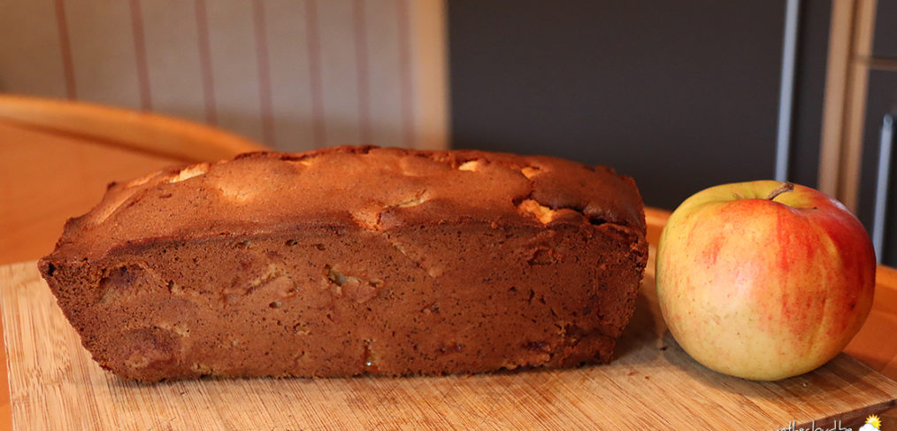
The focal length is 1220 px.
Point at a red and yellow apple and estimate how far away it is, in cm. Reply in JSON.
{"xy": [764, 278], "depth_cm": 47.4}
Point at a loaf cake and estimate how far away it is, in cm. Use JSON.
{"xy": [353, 267], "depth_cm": 49.9}
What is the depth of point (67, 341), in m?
0.541
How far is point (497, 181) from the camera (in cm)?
51.8
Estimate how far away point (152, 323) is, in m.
0.507
